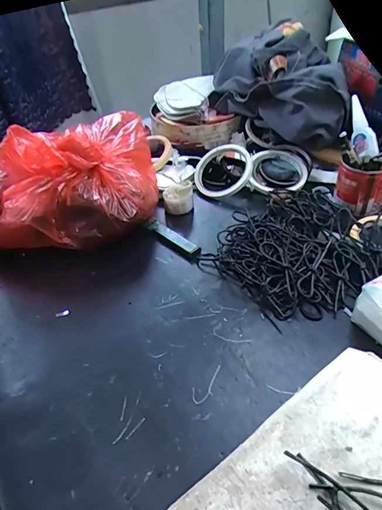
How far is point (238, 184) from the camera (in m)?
0.567
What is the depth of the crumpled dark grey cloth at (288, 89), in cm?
60.2
